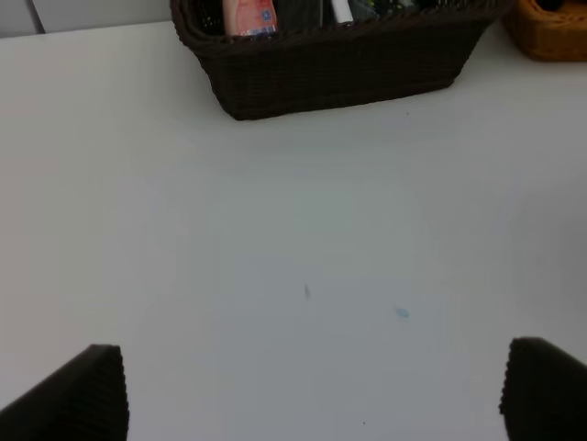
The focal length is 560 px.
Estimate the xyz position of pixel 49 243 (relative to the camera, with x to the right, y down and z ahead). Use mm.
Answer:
(-182, 20, 422)

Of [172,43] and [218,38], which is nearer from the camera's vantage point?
[218,38]

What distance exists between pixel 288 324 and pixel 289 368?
31 mm

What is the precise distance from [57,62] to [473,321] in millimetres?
447

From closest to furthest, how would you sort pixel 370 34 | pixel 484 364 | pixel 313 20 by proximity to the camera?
pixel 484 364, pixel 370 34, pixel 313 20

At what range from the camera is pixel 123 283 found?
0.401m

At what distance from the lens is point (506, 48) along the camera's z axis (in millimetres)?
553

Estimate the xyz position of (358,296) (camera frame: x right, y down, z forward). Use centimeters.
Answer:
(4.6, 5.5, 39.3)

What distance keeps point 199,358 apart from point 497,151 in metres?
0.298

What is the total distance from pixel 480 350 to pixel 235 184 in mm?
223

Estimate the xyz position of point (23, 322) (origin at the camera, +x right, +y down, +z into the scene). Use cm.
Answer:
(-18.3, 7.1, 38.3)

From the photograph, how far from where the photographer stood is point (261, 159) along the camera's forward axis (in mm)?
472

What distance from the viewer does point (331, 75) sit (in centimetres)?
47.2

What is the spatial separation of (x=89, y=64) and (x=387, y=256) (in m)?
0.345

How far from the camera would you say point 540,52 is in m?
0.529

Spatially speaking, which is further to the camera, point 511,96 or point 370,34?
point 511,96

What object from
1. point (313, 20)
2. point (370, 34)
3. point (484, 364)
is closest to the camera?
point (484, 364)

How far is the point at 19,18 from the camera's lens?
56.4 cm

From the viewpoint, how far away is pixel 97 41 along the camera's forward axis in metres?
0.564

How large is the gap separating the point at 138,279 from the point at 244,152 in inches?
5.64

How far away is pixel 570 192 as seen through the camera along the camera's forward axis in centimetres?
44.8

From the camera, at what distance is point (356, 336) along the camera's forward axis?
375mm
